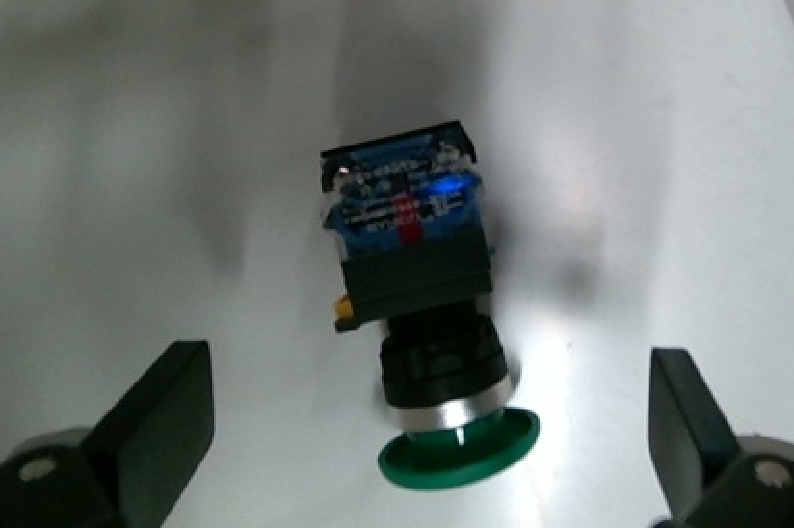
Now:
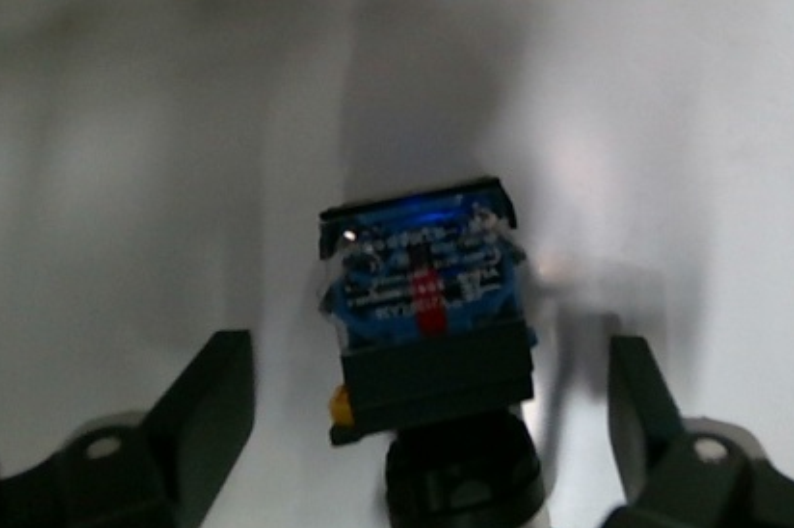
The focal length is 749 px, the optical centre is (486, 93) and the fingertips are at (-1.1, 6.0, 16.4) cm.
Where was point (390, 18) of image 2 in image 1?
[371, 1]
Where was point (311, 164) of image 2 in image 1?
[311, 123]
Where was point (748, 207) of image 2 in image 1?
[670, 144]
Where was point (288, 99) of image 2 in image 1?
[290, 70]
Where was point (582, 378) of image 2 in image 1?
[540, 287]
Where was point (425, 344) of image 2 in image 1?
[406, 250]
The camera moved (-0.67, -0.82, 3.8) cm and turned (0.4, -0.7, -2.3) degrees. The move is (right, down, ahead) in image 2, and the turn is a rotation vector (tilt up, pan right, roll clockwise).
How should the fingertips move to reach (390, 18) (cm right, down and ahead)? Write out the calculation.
Same point in image 1: (371, 1)
Lens distortion: small
Without the rotation = (371, 1) rotated by (-0.4, 0.7, 2.3) degrees = (384, 2)
Parallax in y = 2 − 18 = -16 px
Pixels from centre = 2 − 93 = -91 px
Depth = (focal length × move down − pixels from centre × move ahead) ÷ parallax = (749 × (-0.82) − (-91) × 3.8) ÷ (-16) = (-614.18 − (-345.8)) ÷ (-16) = -268.38 ÷ (-16) = 16.8 cm
Right of the camera = (x − centre x) × depth ÷ focal length = (390 − 486) × 16.8 ÷ 749 = -2.2 cm
Down from the camera = (y − centre y) × depth ÷ focal length = (18 − 93) × 16.8 ÷ 749 = -1.7 cm
From the fingertips = (right, down, depth) − fingertips = (-2.2, -1.7, 16.8) − (-1.1, 6.0, 16.4) = (-1.1, -7.7, 0.4) cm
Between the fingers? no
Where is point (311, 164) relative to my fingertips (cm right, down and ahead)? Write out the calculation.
Same point in image 1: (311, 123)
Lens distortion: small
Without the rotation = (311, 123) rotated by (-0.4, 0.7, 2.3) degrees = (319, 121)
Parallax in y = 121 − 164 = -43 px
Pixels from centre = 121 − 93 = 28 px
Depth = (focal length × move down − pixels from centre × move ahead) ÷ parallax = (749 × (-0.82) − 28 × 3.8) ÷ (-43) = (-614.18 − 106.4) ÷ (-43) = -720.58 ÷ (-43) = 16.8 cm
Right of the camera = (x − centre x) × depth ÷ focal length = (311 − 486) × 16.8 ÷ 749 = -3.9 cm
Down from the camera = (y − centre y) × depth ÷ focal length = (164 − 93) × 16.8 ÷ 749 = 1.6 cm
From the fingertips = (right, down, depth) − fingertips = (-3.9, 1.6, 16.8) − (-1.1, 6.0, 16.4) = (-2.8, -4.4, 0.4) cm
Between the fingers? no
